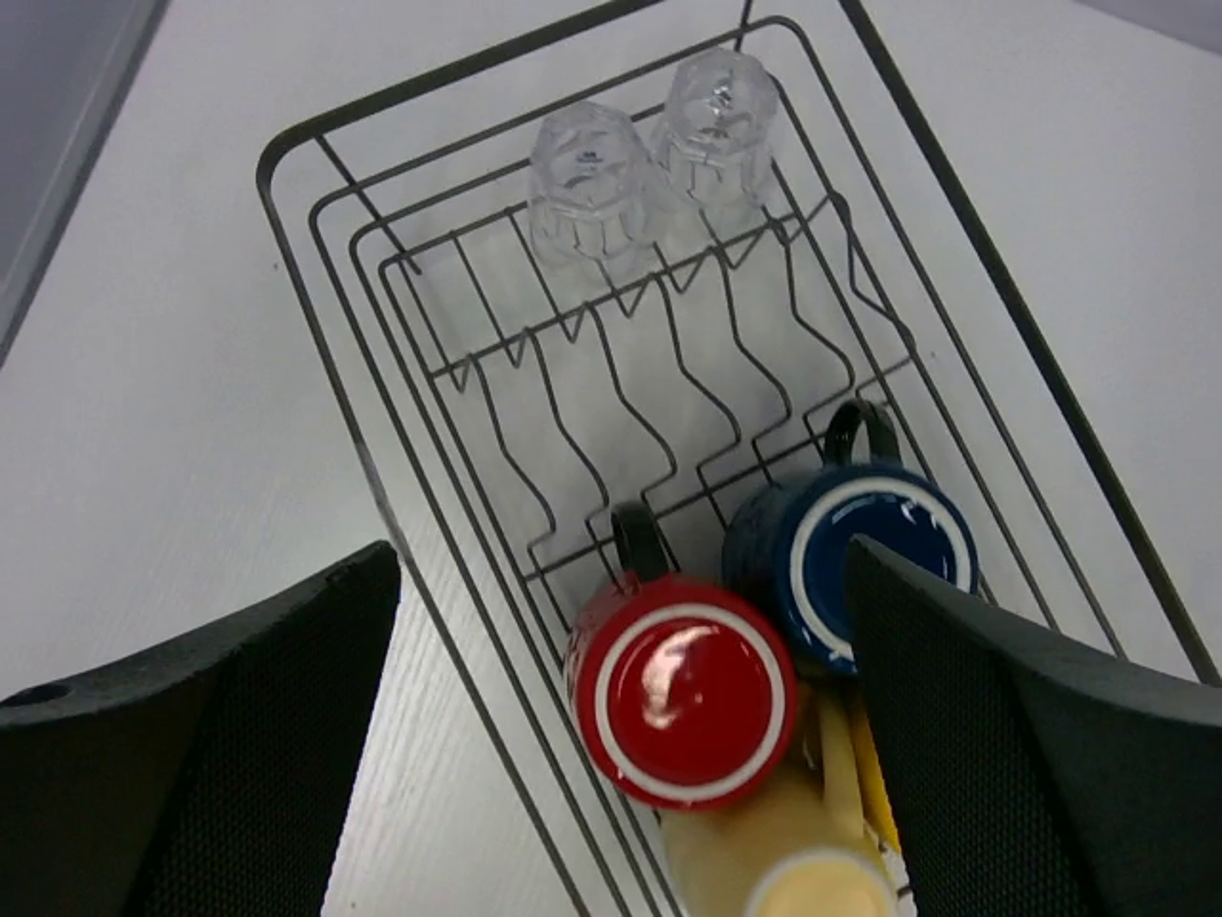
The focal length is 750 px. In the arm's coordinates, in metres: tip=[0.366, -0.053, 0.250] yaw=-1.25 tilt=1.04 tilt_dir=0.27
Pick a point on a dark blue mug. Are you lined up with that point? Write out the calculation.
Dark blue mug: at (791, 533)
Spot straight below the gripper: (582, 571)
Gap right in the picture: about 0.076 m
Gap up in the picture: about 0.013 m
Picture right, in the arm's axes = (cos(yaw), sin(yaw)) = (cos(-1.25), sin(-1.25)) = (0.315, -0.949)
Picture up, in the arm's axes = (-sin(yaw), cos(yaw)) = (0.949, 0.315)
Move = gap right * picture right + gap up * picture up = 0.076 * (0.315, -0.949) + 0.013 * (0.949, 0.315) = (0.036, -0.068) m
New position = tip + move = (0.366, -0.053) + (0.036, -0.068) = (0.402, -0.121) m
Length of the move = sqrt(0.036^2 + (-0.068)^2) = 0.077 m
Lined up (within 0.02 m)? 0.077 >= 0.02, so no
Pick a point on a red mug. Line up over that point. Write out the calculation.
Red mug: at (680, 682)
Spot straight below the gripper: (582, 571)
Gap right in the picture: about 0.033 m
Gap up in the picture: about -0.041 m
Picture right, in the arm's axes = (cos(yaw), sin(yaw)) = (cos(-1.25), sin(-1.25)) = (0.315, -0.949)
Picture up, in the arm's axes = (-sin(yaw), cos(yaw)) = (0.949, 0.315)
Move = gap right * picture right + gap up * picture up = 0.033 * (0.315, -0.949) + (-0.041) * (0.949, 0.315) = (-0.029, -0.044) m
New position = tip + move = (0.366, -0.053) + (-0.029, -0.044) = (0.337, -0.097) m
Length of the move = sqrt((-0.029)^2 + (-0.044)^2) = 0.053 m
Lined up to begin with (within 0.02 m)? 0.053 >= 0.02, so no
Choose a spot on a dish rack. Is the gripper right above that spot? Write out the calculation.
Dish rack: at (516, 400)
Spot straight below the gripper: (582, 571)
Gap right in the picture: about -0.034 m
Gap up in the picture: about 0.086 m
Picture right, in the arm's axes = (cos(yaw), sin(yaw)) = (cos(-1.25), sin(-1.25)) = (0.315, -0.949)
Picture up, in the arm's axes = (-sin(yaw), cos(yaw)) = (0.949, 0.315)
Move = gap right * picture right + gap up * picture up = -0.034 * (0.315, -0.949) + 0.086 * (0.949, 0.315) = (0.071, 0.059) m
New position = tip + move = (0.366, -0.053) + (0.071, 0.059) = (0.437, 0.006) m
Length of the move = sqrt(0.071^2 + 0.059^2) = 0.092 m
Lined up (within 0.02 m)? 0.092 >= 0.02, so no
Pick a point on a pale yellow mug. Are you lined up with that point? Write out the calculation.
Pale yellow mug: at (791, 851)
Spot straight below the gripper: (582, 571)
Gap right in the picture: about 0.068 m
Gap up in the picture: about -0.095 m
Picture right, in the arm's axes = (cos(yaw), sin(yaw)) = (cos(-1.25), sin(-1.25)) = (0.315, -0.949)
Picture up, in the arm's axes = (-sin(yaw), cos(yaw)) = (0.949, 0.315)
Move = gap right * picture right + gap up * picture up = 0.068 * (0.315, -0.949) + (-0.095) * (0.949, 0.315) = (-0.069, -0.094) m
New position = tip + move = (0.366, -0.053) + (-0.069, -0.094) = (0.297, -0.147) m
Length of the move = sqrt((-0.069)^2 + (-0.094)^2) = 0.117 m
Lined up (within 0.02 m)? 0.117 >= 0.02, so no
